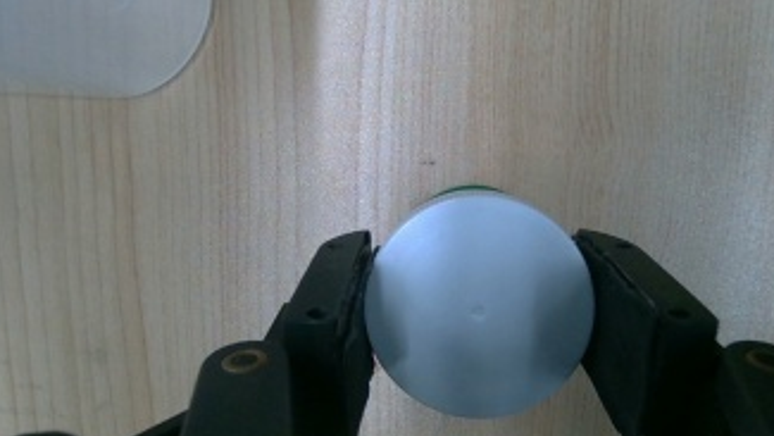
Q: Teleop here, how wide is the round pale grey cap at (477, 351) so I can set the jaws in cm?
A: 3.8
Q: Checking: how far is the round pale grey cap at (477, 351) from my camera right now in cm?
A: 8.6
